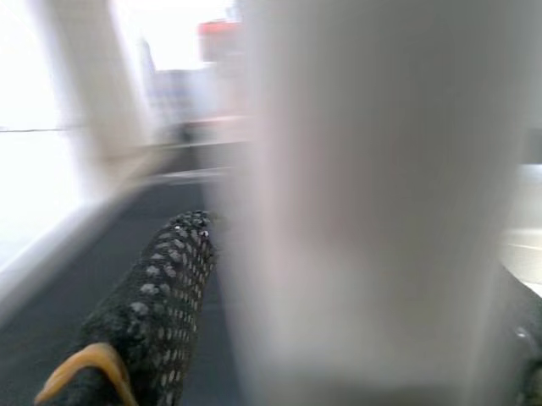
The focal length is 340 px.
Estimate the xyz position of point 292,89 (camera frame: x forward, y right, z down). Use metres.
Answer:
(0.042, 0.003, -0.013)

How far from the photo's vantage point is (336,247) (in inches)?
1.92

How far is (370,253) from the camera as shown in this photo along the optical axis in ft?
0.16

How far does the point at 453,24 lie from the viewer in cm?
3.7

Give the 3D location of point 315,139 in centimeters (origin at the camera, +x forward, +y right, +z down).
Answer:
(4.3, 0.6, -0.7)

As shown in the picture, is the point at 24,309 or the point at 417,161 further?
the point at 24,309

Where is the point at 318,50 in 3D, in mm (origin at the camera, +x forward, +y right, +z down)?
(39, 6, -17)

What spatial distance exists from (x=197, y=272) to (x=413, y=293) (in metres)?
0.04

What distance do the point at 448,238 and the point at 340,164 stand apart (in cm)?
1.8

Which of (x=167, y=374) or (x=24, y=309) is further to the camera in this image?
(x=24, y=309)

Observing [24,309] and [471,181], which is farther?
[24,309]

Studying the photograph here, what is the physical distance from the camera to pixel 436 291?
49 mm

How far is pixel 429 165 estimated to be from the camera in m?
0.04

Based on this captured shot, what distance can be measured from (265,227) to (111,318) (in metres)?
0.03

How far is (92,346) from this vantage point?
5.4cm

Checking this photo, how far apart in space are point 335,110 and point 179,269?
0.146ft

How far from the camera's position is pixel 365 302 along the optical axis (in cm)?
5.2

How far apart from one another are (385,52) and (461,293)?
3.6 cm

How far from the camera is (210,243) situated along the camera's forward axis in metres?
0.08

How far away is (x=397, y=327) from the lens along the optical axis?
52 millimetres
